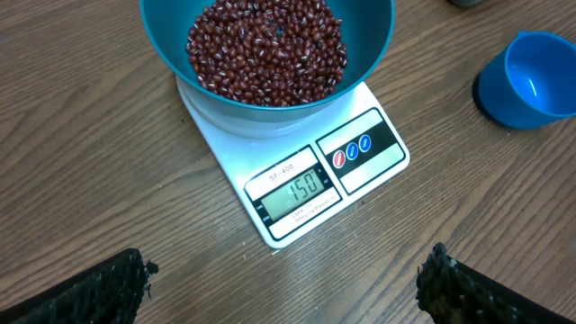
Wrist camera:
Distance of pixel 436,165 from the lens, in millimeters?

I'd say 283 mm.

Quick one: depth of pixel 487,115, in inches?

Somewhere near 11.9 in.

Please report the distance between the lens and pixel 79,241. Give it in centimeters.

Close to 23.5 cm.

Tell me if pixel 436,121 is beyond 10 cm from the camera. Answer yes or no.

yes

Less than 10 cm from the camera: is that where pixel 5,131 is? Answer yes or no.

no

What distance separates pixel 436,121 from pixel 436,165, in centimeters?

4.6 cm

